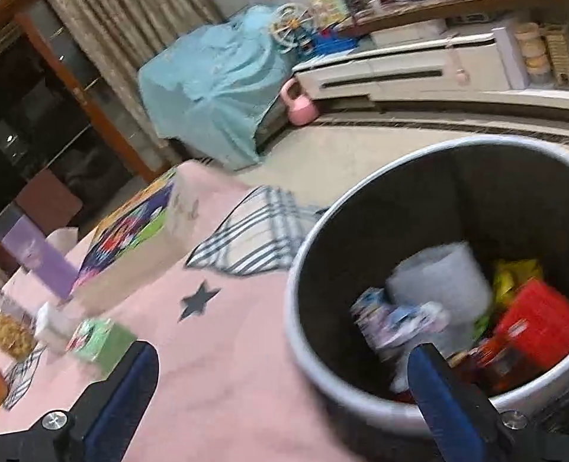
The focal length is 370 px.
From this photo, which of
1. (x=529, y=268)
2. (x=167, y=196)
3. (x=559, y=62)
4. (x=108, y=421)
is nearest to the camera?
(x=108, y=421)

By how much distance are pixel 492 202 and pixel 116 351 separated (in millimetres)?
361

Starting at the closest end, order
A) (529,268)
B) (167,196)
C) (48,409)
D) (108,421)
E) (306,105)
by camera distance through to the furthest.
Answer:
(108,421) < (529,268) < (48,409) < (167,196) < (306,105)

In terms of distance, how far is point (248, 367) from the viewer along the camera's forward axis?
231mm

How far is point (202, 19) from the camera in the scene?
2463mm

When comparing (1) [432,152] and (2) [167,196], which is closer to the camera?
(1) [432,152]

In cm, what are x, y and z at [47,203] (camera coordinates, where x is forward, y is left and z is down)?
(331.3, 253.1, -32.5)

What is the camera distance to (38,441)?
2.19 inches

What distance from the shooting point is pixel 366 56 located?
135.9cm

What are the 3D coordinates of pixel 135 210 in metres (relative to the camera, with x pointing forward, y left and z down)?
(0.498, 0.216, -0.031)

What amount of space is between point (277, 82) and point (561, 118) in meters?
1.395

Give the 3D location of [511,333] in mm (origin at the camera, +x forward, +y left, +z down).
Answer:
(146, -109, 48)

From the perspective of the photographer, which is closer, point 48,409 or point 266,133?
point 48,409

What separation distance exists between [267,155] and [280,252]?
1.674m

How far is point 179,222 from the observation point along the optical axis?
1.437ft

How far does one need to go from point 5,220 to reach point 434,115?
1.431 m

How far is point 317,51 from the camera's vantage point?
1.689 m

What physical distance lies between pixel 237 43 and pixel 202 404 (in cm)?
203.4

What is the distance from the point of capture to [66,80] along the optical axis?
2.225 m

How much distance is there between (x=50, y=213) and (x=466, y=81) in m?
3.898

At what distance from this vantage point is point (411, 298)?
0.269 meters

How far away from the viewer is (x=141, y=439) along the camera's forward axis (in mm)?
228
